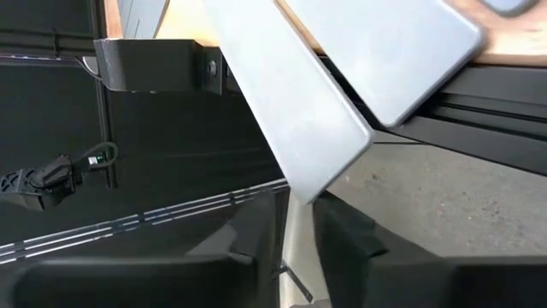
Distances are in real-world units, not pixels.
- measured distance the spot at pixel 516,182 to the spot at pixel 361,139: 82 cm
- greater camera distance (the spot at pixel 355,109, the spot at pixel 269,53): the spot at pixel 269,53
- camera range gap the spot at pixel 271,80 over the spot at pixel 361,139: 4 cm
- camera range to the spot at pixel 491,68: 6 cm
